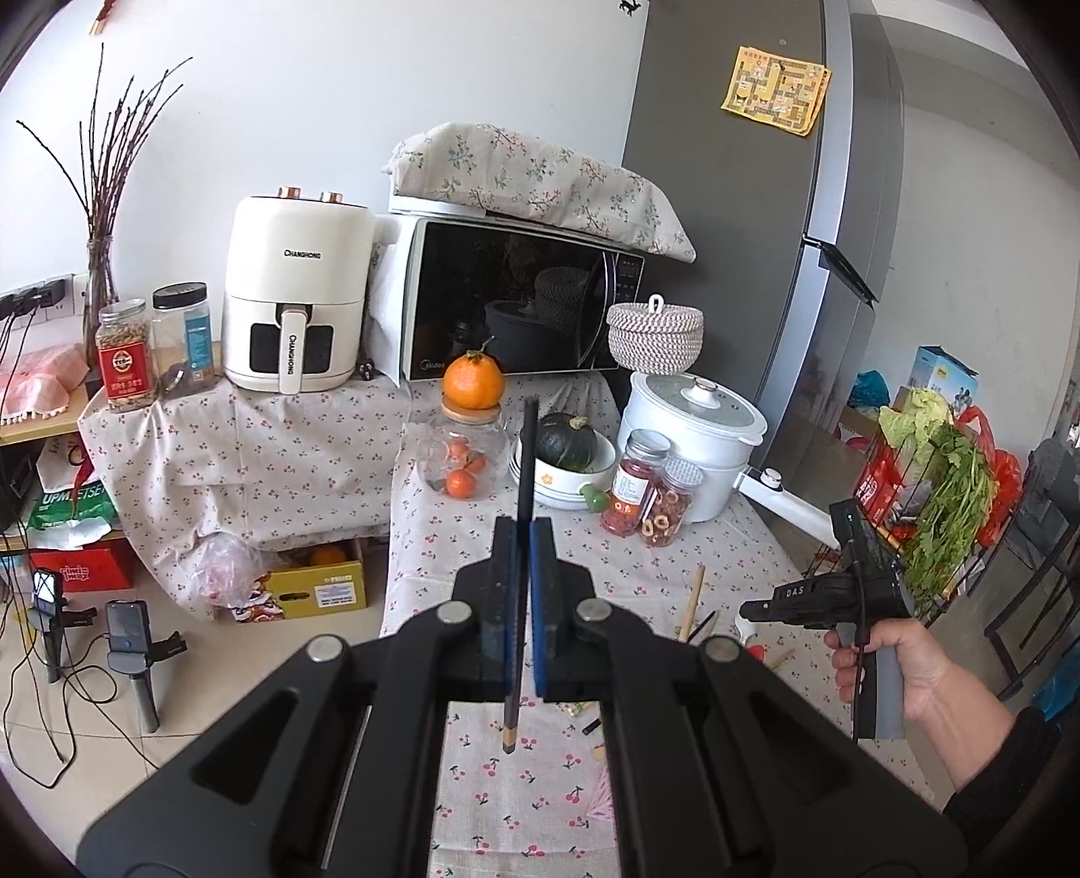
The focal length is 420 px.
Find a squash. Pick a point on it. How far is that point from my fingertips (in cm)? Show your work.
Where the fingertips would meet: at (520, 533), depth ~ 13.1 cm
Squash: at (564, 437), depth ~ 58.8 cm
Forward = object depth - fingertip depth = 58.8 - 13.1 = 45.7 cm
Right of the fingertips ~ 6.1 cm
Down from the fingertips ~ -1.8 cm
Distance = sqrt(forward**2 + right**2 + down**2) = sqrt(45.7**2 + 6.1**2 + (-1.8)**2) = 46.1 cm
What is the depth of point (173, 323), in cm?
41.9
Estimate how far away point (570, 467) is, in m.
0.583
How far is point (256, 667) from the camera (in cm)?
51.4
